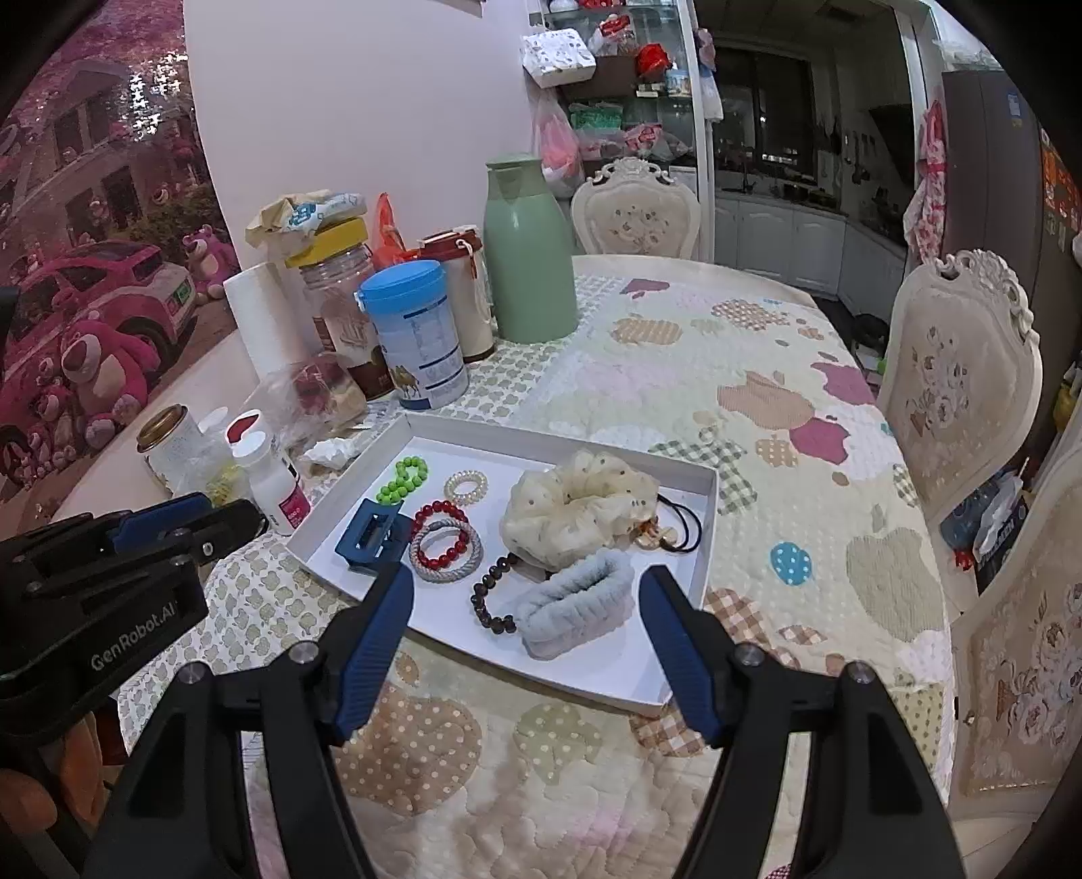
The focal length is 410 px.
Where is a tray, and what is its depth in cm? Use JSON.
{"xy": [614, 669], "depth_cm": 24.9}
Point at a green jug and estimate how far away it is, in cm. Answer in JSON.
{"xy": [527, 230], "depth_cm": 50.3}
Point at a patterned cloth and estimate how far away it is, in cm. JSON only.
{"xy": [479, 770], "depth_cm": 20.9}
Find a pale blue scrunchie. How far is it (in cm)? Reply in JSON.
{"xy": [583, 602], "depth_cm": 24.3}
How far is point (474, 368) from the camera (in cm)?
57.6
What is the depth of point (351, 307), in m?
0.481
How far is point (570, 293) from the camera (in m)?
0.588
